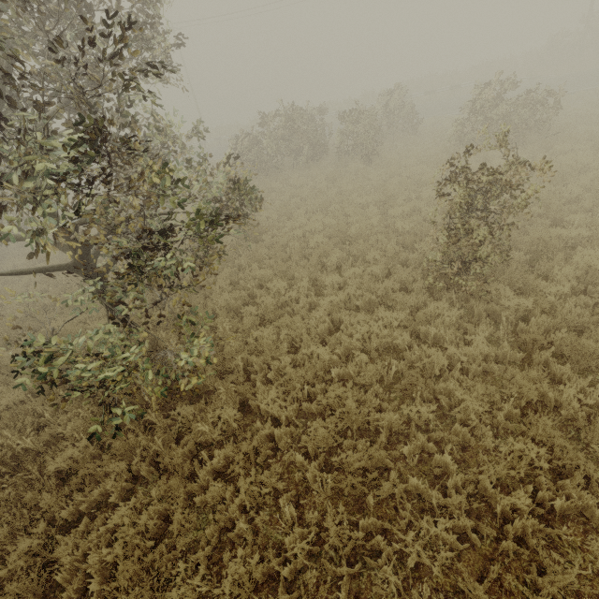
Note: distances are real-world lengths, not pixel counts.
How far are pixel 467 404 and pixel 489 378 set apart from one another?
37.5 inches

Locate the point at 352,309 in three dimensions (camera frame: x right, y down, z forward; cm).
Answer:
(131, 24, 743)

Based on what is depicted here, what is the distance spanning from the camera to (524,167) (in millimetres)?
4988

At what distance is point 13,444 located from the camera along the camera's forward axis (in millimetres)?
5562

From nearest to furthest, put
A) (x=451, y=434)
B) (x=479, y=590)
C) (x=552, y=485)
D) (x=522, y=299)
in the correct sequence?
(x=479, y=590), (x=552, y=485), (x=451, y=434), (x=522, y=299)

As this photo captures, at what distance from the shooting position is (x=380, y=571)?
11.3ft

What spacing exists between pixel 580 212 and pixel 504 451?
823 centimetres

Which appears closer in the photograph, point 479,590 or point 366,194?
point 479,590

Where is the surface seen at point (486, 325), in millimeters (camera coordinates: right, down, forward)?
(3784, 522, 6070)

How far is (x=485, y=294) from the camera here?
20.2 ft

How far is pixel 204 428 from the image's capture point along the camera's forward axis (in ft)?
16.9

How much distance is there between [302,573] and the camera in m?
3.75

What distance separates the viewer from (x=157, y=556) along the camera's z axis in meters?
3.68

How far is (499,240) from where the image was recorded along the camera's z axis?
19.9 feet

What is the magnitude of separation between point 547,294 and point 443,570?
5478 mm

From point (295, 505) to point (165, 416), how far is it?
3239 millimetres

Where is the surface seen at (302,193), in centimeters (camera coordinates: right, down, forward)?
(15, -498, 1404)

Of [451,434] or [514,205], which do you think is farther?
[514,205]

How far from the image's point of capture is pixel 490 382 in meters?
5.14

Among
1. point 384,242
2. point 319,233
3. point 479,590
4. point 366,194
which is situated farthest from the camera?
point 366,194

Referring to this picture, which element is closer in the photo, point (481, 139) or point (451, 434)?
point (451, 434)
